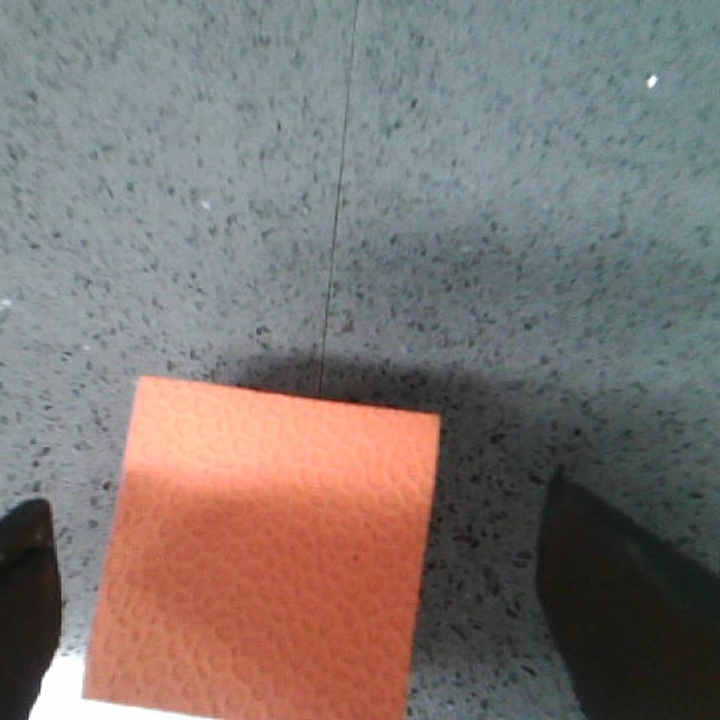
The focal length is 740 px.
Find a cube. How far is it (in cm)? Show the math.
Position in the image: (267, 548)
Endpoints: (111, 537), (420, 579)
Apparent size = sqrt((420 - 111)**2 + (579 - 537)**2) = 312 px
True size ~ 5.9 cm
Distance = focal length * true size / apparent size = 740 * 5.9 / 312 = 14.0 cm
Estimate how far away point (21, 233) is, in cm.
22.5
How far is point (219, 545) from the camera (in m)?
0.141
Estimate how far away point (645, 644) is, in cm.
8.6
